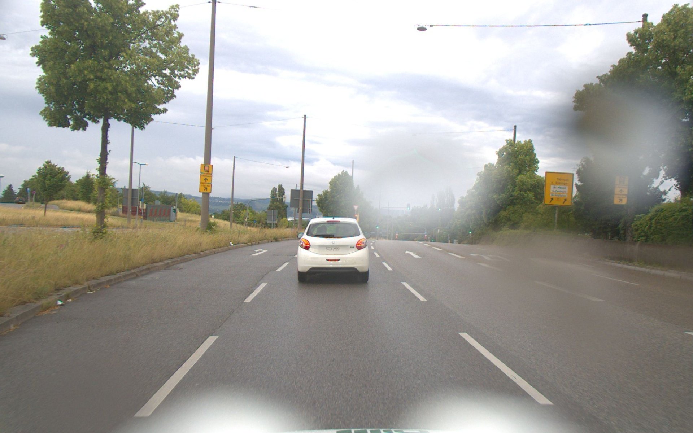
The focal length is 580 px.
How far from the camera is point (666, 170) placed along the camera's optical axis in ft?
84.7

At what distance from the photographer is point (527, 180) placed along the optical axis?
5113 centimetres

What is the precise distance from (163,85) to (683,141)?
20.0 metres

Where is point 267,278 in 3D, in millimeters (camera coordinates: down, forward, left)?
(1536, 14358, 2075)

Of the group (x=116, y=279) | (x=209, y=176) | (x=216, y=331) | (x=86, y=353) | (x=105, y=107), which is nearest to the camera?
(x=86, y=353)

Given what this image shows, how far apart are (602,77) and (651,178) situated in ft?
23.5

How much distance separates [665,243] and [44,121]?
2235 centimetres

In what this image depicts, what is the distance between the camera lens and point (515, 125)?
57.9m

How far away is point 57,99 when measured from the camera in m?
16.6

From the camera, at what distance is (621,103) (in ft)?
84.1

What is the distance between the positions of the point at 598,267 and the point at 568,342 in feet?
54.1

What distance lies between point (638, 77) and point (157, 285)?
76.1 ft

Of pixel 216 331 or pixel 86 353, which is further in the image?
pixel 216 331

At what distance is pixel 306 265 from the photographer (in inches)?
497

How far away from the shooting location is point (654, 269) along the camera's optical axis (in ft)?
69.2

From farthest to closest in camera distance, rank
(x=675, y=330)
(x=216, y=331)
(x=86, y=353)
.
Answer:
(x=675, y=330), (x=216, y=331), (x=86, y=353)

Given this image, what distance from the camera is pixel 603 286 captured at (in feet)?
46.4

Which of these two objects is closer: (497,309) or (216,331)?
(216,331)

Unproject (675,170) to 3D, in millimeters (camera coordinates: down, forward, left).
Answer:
(-1821, 26418, -14635)

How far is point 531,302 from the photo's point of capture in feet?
35.7

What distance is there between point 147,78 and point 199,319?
1183 centimetres

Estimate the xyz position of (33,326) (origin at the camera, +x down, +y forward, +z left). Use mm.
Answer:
(1478, 7981, 4362)

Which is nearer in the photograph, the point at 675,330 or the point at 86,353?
the point at 86,353
